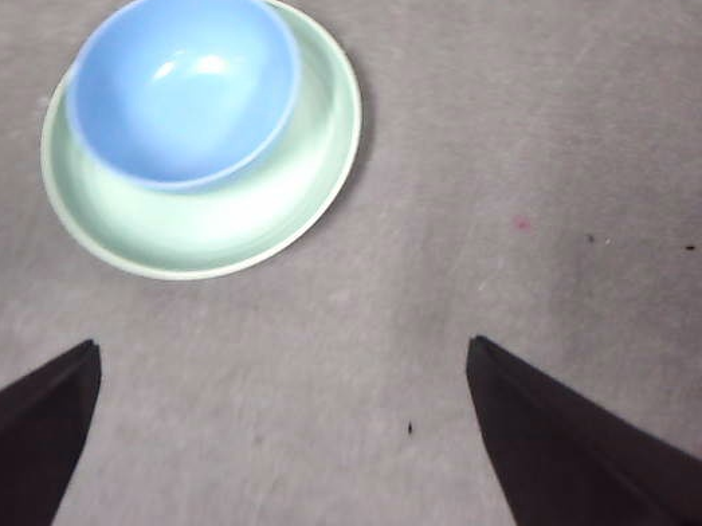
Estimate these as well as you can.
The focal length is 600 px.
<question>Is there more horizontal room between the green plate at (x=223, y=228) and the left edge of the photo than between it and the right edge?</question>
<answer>no</answer>
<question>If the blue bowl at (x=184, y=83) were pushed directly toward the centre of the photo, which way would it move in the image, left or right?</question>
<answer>right</answer>
